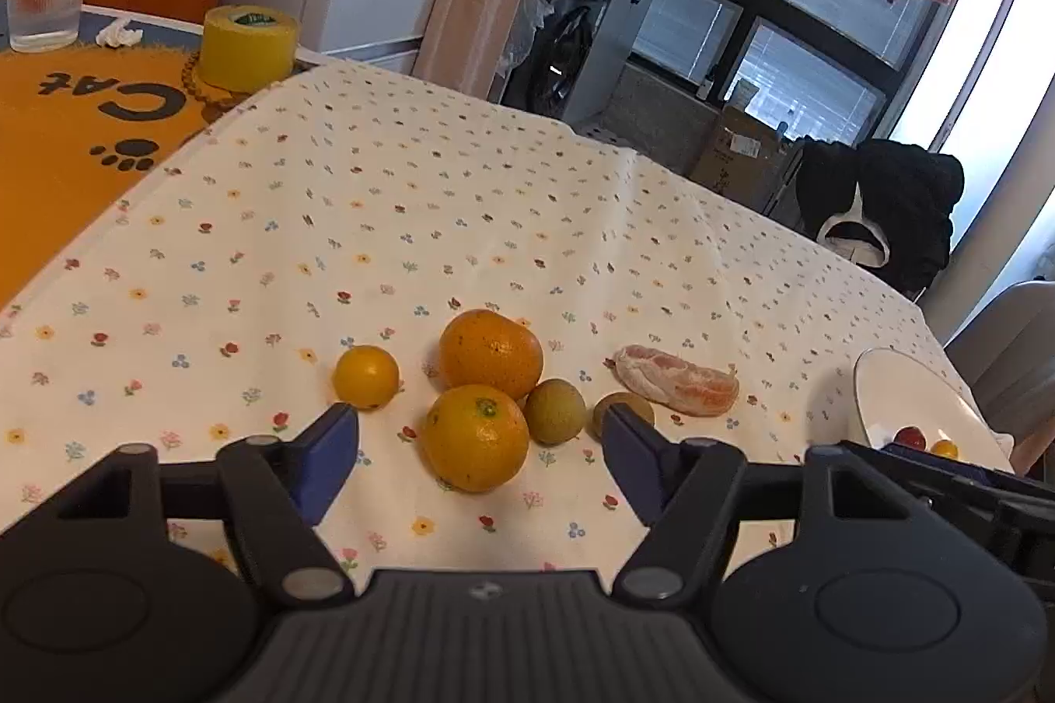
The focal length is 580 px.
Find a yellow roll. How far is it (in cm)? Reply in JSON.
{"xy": [249, 44], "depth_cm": 38.6}
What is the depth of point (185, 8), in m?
0.781
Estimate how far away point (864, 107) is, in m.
2.261
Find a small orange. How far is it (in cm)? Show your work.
Pixel: (366, 377)
Endpoints: (336, 363), (398, 392)
Apparent size = √((398 − 336)² + (392 − 363)²) = 68 px
True size ≈ 2.7 cm
Depth = focal length × true size / apparent size = 580 × 2.7 / 68 = 23.0 cm
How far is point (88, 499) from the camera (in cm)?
7.0
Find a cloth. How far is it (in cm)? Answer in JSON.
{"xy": [410, 192], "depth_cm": 36.1}
